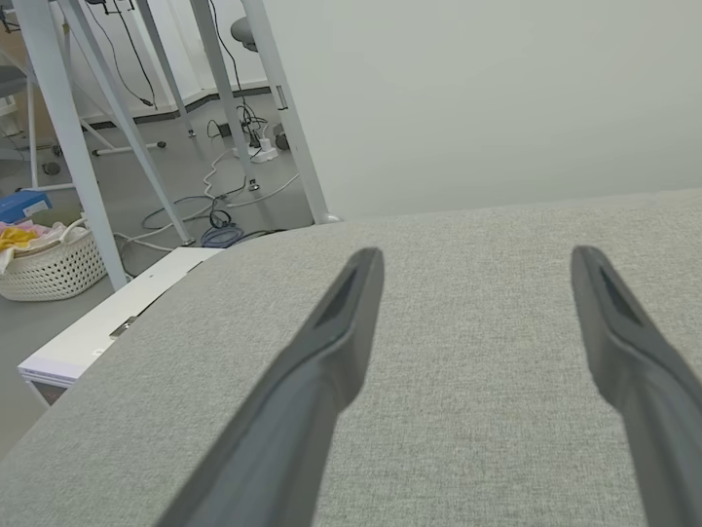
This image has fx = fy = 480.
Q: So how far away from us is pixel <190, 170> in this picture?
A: Approx. 208.0cm
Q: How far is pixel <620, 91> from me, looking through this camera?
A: Approx. 54.7cm
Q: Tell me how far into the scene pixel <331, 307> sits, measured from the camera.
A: Approx. 9.1cm
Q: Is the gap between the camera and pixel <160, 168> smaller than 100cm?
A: No
